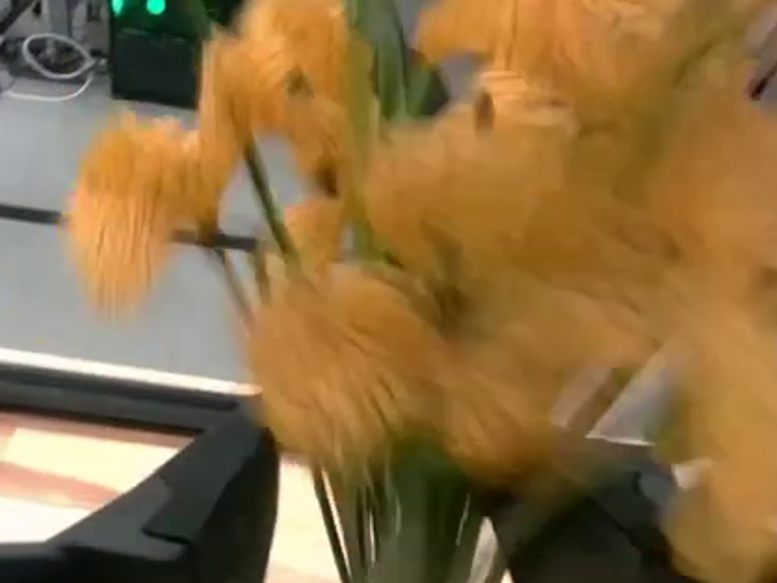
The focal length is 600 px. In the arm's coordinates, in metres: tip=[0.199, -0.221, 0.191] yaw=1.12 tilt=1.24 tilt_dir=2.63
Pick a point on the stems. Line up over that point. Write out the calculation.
Stems: pixel (411, 520)
Spot straight below the gripper: (382, 419)
Error right in the picture ≈ 0.000 m
Error up in the picture ≈ -0.025 m
Picture right, in the arm's axes = (cos(yaw), sin(yaw)) = (cos(1.12), sin(1.12)) = (0.436, 0.900)
Picture up, in the arm's axes = (-sin(yaw), cos(yaw)) = (-0.900, 0.436)
Move = error right × picture right + error up × picture up = 0.000 × (0.436, 0.900) + (-0.025) × (-0.900, 0.436) = (0.023, -0.011) m
Goal = tip + move = (0.199, -0.221) + (0.023, -0.011) = (0.222, -0.232) m
Length of the move = √(0.023² + (-0.011)²) = 0.025 m
Already lined up (within 0.02 m)? 0.025 ≥ 0.02, so no
